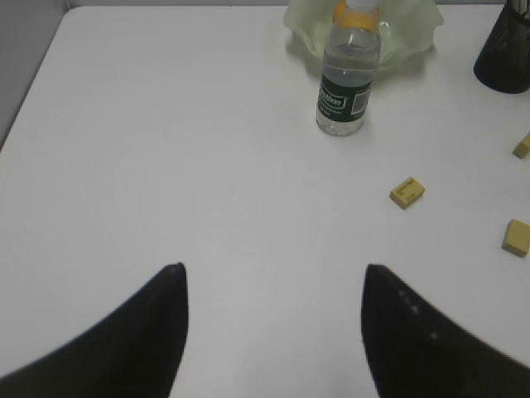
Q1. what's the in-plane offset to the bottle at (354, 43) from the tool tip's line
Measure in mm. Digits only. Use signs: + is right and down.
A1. (85, -58)

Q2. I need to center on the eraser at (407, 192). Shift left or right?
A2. right

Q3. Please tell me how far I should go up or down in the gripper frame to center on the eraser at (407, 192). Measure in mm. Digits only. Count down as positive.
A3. 91

